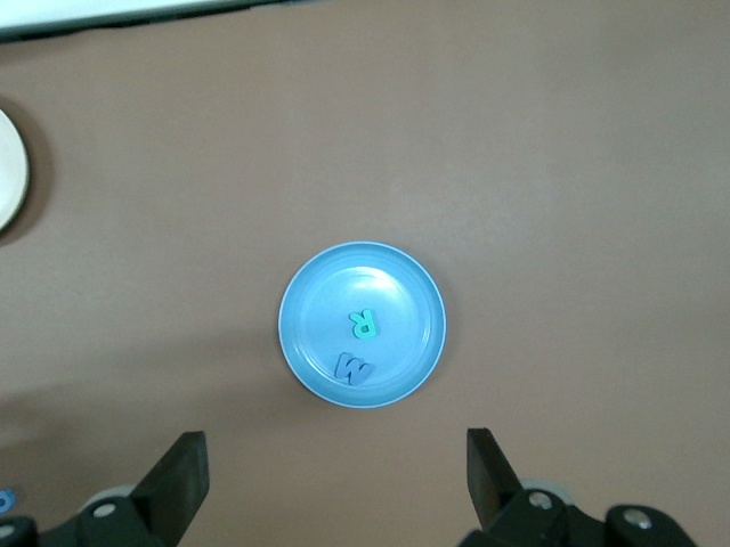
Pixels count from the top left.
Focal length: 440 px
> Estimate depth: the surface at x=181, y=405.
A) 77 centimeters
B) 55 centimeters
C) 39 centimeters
B
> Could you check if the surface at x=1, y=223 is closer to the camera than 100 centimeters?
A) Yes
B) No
A
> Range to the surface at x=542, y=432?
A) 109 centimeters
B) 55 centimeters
B
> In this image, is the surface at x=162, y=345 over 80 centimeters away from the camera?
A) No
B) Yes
A
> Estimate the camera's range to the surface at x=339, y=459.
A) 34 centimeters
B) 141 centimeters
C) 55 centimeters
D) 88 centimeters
C
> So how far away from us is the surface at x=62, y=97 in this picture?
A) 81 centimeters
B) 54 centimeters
B
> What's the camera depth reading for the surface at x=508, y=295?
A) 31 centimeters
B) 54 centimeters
B
